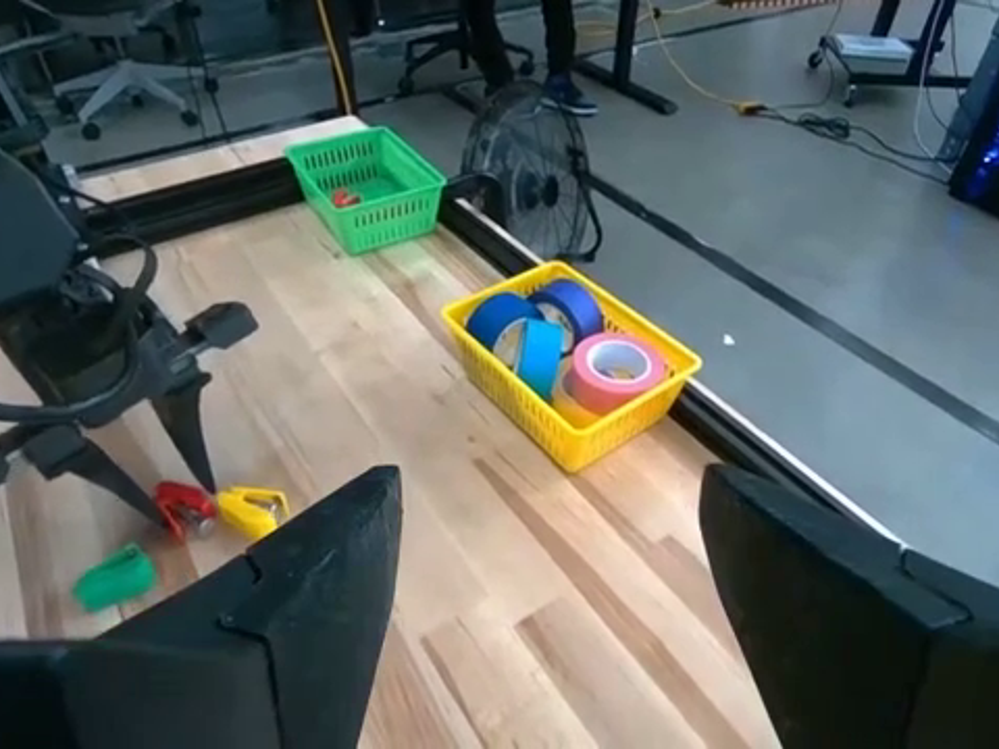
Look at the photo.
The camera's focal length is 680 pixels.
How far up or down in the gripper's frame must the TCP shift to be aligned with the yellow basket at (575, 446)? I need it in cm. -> In the gripper's own frame, the vertical correction needed to align with the yellow basket at (575, 446) is 13.0 cm down.
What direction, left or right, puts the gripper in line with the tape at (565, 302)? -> The tape at (565, 302) lies to the gripper's right.
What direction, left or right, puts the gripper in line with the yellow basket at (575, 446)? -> The yellow basket at (575, 446) lies to the gripper's right.
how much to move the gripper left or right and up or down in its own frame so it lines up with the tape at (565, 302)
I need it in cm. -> In the gripper frame, pointing the fingers straight at the tape at (565, 302) calls for a shift of 3.7 cm right and 6.7 cm down.
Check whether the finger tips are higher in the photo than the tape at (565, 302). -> No.
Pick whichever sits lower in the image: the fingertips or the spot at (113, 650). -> In the image, the spot at (113, 650) appears lower than the fingertips.
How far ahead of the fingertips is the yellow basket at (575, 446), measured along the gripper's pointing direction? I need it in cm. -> The axial distance from the jaws to the yellow basket at (575, 446) is 27.5 cm.
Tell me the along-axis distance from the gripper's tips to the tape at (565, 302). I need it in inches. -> The forward distance from the fingertips along the gripper's axis to the tape at (565, 302) is 14.9 in.
